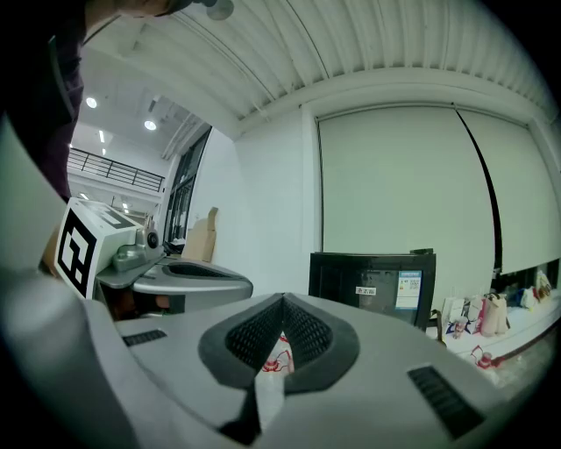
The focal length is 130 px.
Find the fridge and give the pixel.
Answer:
[373, 285]

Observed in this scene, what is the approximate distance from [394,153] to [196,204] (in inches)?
109.01

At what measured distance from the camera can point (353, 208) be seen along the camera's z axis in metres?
1.008

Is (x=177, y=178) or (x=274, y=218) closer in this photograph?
(x=274, y=218)

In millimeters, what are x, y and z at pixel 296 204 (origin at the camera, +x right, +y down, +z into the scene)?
(108, -182, 1088)

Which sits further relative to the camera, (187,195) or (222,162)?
(187,195)

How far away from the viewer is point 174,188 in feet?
13.176

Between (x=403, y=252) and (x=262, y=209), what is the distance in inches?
49.46

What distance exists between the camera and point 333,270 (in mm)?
422

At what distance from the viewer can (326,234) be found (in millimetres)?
1083

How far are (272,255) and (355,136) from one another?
55.15 inches

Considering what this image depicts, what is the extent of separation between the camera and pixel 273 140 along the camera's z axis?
1.375 m

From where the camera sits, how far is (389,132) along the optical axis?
90.2 centimetres

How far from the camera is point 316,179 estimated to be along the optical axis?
3.504 feet

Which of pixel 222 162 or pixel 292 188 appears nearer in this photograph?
pixel 292 188

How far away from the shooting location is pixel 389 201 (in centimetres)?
87.8

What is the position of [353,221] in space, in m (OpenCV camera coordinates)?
(0.562, -0.043, 0.994)

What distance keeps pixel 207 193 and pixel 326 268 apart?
212.9 cm
